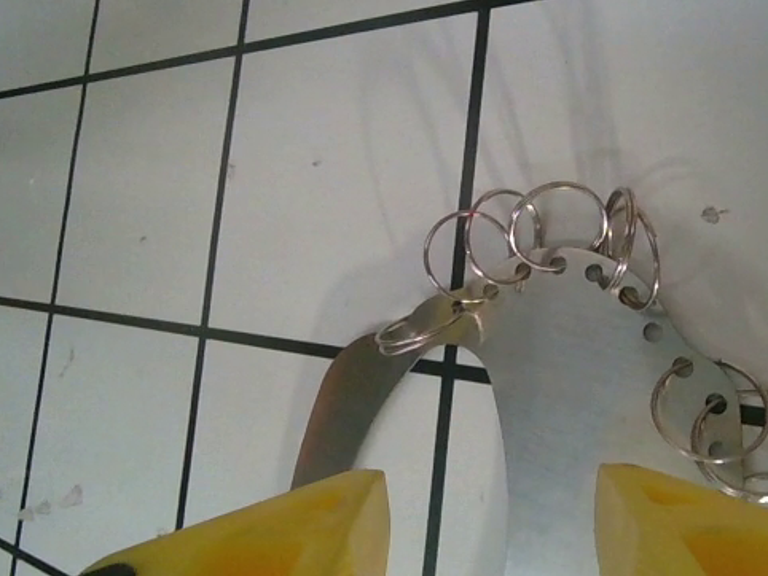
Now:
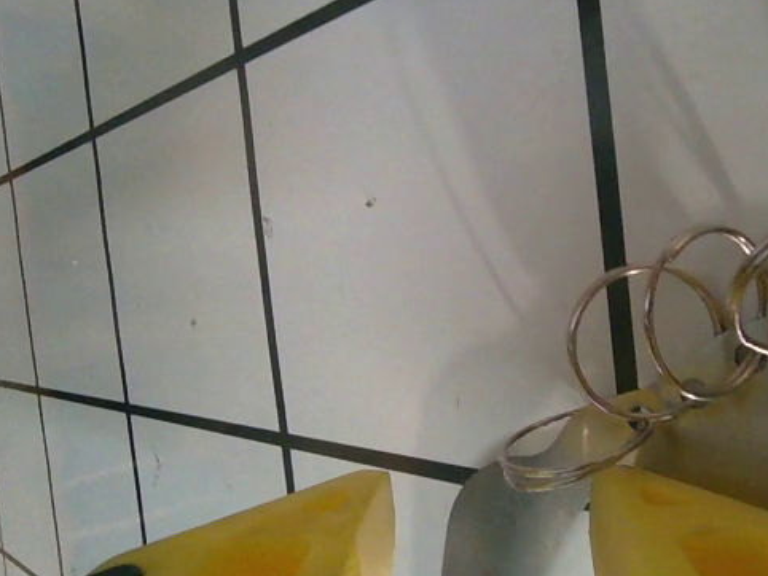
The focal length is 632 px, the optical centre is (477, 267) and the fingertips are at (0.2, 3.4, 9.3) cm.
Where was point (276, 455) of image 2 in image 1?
[192, 344]
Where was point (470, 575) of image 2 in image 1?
[329, 420]
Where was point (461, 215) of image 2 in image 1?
[374, 177]
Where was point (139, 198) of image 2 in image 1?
[115, 136]
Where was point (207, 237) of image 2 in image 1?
[174, 174]
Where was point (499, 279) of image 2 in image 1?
[388, 219]
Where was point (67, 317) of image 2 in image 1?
[9, 228]
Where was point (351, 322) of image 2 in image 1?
[281, 244]
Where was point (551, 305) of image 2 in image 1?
[416, 237]
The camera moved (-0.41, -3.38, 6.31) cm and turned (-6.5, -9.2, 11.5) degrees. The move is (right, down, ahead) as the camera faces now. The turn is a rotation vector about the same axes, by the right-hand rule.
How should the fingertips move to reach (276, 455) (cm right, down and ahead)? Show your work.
Match in image 1: (192, 344)
Lens distortion: small
Corrected for the turn = (192, 344) rotated by (6.5, 9.2, -11.5) degrees = (321, 312)
Parallax in y = 312 − 455 = -143 px
Pixels from centre = 312 − 267 = 45 px
Depth = (focal length × move down − pixels from centre × move ahead) ÷ parallax = (632 × (-3.38) − 45 × 6.31) ÷ (-143) = (-2136.16 − 283.95) ÷ (-143) = -2420.11 ÷ (-143) = 16.9 cm
Right of the camera = (x − centre x) × depth ÷ focal length = (276 − 477) × 16.9 ÷ 632 = -5.4 cm
Down from the camera = (y − centre y) × depth ÷ focal length = (455 − 267) × 16.9 ÷ 632 = 5.0 cm
From the fingertips = (right, down, depth) − fingertips = (-5.4, 5.0, 16.9) − (0.2, 3.4, 9.3) = (-5.6, 1.6, 7.6) cm
Is that point where the fingertips would close? no
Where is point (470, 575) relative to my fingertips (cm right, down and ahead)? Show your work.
Match in image 1: (329, 420)
Lens distortion: small
Corrected for the turn = (329, 420) rotated by (6.5, 9.2, -11.5) degrees = (459, 359)
Parallax in y = 359 − 575 = -216 px
Pixels from centre = 359 − 267 = 92 px
Depth = (focal length × move down − pixels from centre × move ahead) ÷ parallax = (632 × (-3.38) − 92 × 6.31) ÷ (-216) = (-2136.16 − 580.52) ÷ (-216) = -2716.68 ÷ (-216) = 12.6 cm
Right of the camera = (x − centre x) × depth ÷ focal length = (470 − 477) × 12.6 ÷ 632 = -0.1 cm
Down from the camera = (y − centre y) × depth ÷ focal length = (575 − 267) × 12.6 ÷ 632 = 6.1 cm
From the fingertips = (right, down, depth) − fingertips = (-0.1, 6.1, 12.6) − (0.2, 3.4, 9.3) = (-0.3, 2.7, 3.3) cm
Is that point where the fingertips would close? no
